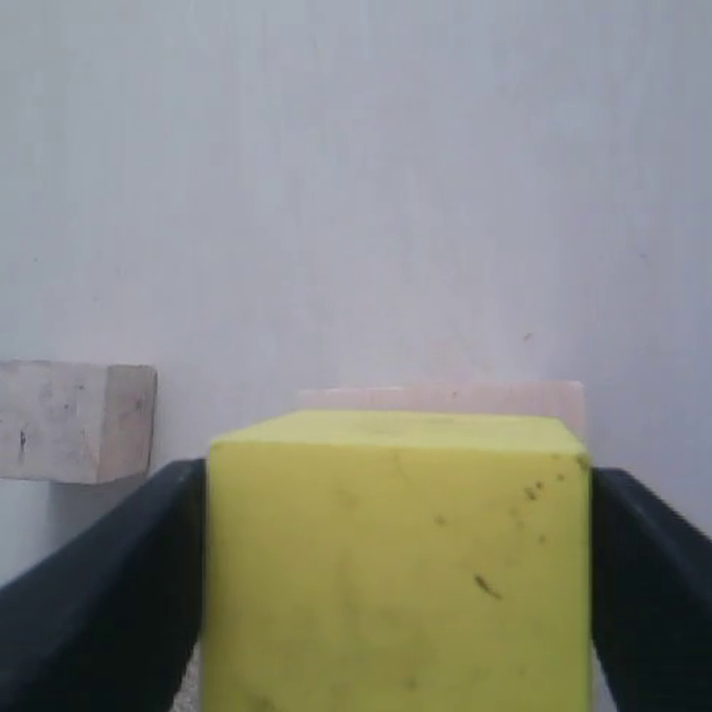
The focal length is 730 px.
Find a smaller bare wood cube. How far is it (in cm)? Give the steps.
Position in the image: (70, 422)
Endpoints: (70, 483), (77, 364)
Apparent span = sqrt((77 - 70)^2 + (483 - 364)^2) = 119 px
True span: about 3.9 cm
Distance from the camera = focal length * true span / apparent span = 730 * 3.9 / 119 = 23.9 cm
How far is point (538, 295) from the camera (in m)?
0.277
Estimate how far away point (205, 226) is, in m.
0.288
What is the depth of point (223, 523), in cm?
10.1
